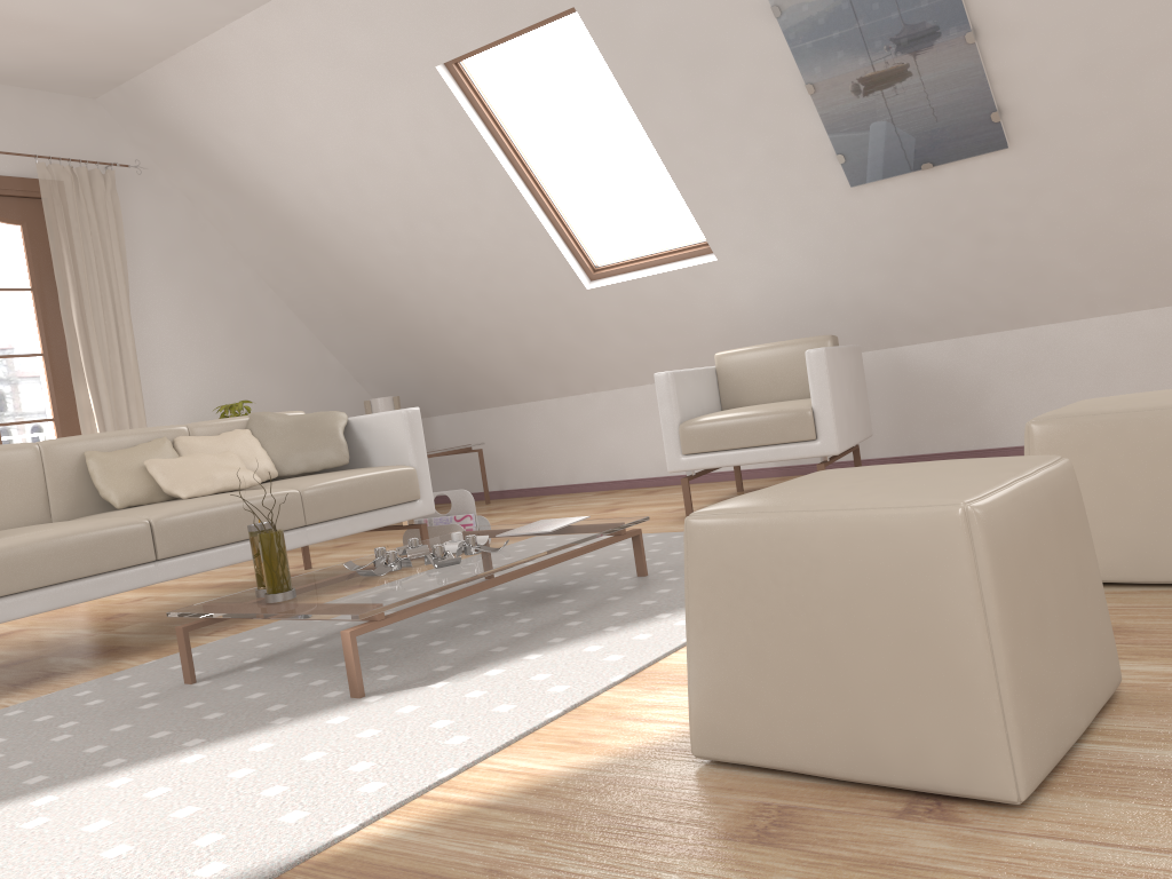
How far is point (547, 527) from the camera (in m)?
3.21
